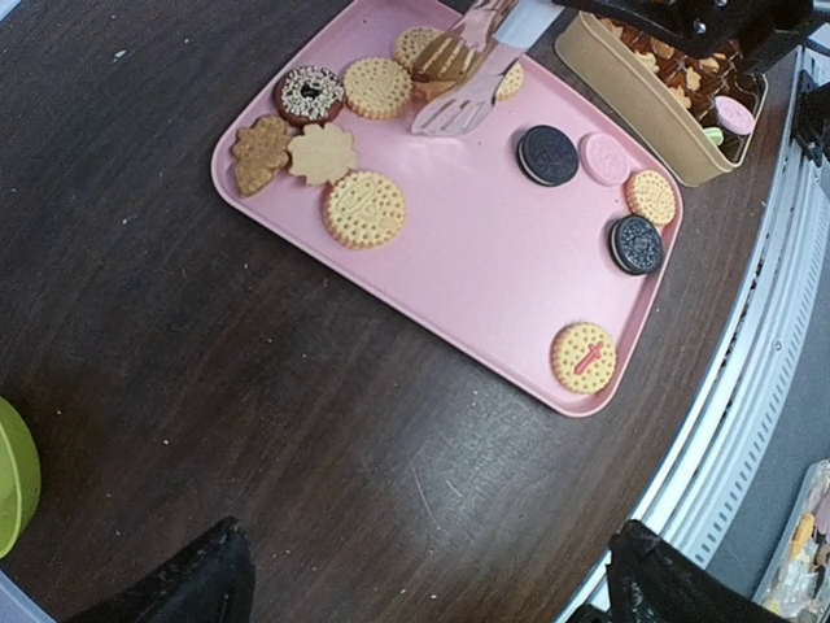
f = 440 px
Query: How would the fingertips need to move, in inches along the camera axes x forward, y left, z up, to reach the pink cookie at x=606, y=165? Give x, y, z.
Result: (8.2, -5.4, 6.9)
